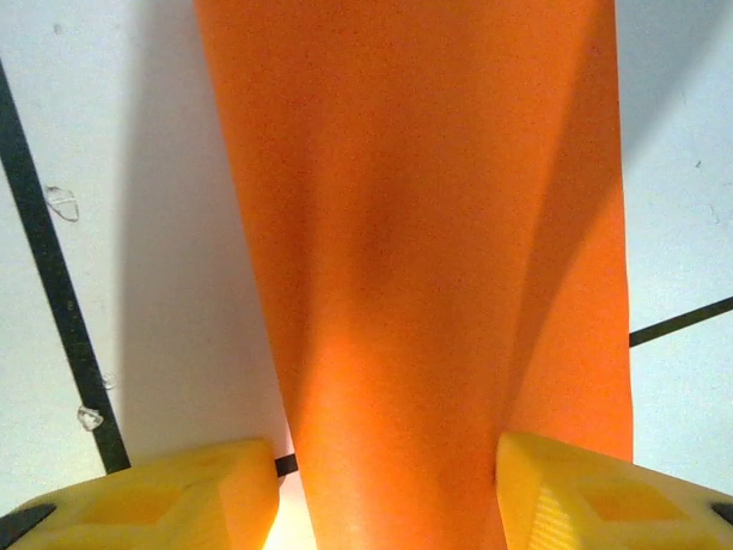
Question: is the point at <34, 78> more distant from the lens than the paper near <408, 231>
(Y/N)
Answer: N

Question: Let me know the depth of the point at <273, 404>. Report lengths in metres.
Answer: about 0.090 metres

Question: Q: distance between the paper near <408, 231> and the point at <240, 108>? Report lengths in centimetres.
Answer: about 3.7 centimetres

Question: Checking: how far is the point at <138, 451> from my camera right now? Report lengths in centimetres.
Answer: about 8.2 centimetres

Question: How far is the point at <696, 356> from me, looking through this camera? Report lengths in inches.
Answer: about 5.1 inches

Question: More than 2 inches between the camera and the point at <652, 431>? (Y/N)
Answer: Y

